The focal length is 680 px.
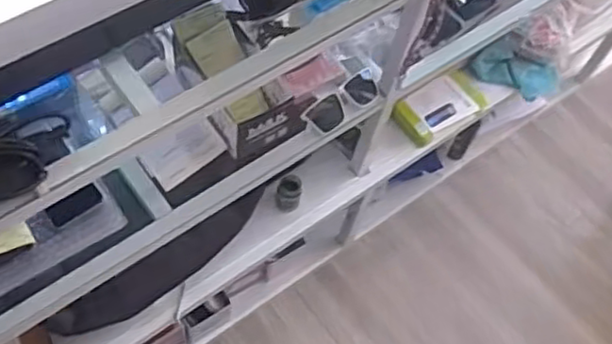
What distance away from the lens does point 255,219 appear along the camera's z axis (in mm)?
1164

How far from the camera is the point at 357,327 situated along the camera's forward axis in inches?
56.22

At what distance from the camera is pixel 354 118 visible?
1017mm

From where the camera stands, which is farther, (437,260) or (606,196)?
(606,196)

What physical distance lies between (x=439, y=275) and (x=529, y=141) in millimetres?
420

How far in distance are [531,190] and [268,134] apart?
0.886 metres

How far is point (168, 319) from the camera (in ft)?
3.537

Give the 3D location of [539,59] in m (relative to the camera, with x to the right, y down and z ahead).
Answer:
(0.464, -0.224, 1.396)

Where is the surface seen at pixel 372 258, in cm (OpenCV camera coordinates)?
(14.3, 18.9, 151.7)

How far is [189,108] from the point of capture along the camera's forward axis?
703 millimetres

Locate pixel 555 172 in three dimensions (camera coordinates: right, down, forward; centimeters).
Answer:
(58.8, -0.1, 166.9)

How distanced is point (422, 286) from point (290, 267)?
29.5cm

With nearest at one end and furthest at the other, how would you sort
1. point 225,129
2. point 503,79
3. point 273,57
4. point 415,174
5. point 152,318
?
1. point 273,57
2. point 225,129
3. point 152,318
4. point 503,79
5. point 415,174

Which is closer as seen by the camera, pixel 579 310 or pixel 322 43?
pixel 322 43

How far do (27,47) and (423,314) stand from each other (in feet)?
3.858

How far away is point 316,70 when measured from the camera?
1021mm

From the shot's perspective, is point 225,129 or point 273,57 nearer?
point 273,57

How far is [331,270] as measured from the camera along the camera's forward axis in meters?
1.496

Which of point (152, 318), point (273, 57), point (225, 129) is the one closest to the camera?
point (273, 57)

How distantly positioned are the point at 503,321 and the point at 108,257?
3.032ft

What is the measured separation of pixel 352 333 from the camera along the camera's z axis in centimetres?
141.0

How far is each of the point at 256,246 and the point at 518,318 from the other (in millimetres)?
650

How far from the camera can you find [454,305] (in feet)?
4.870
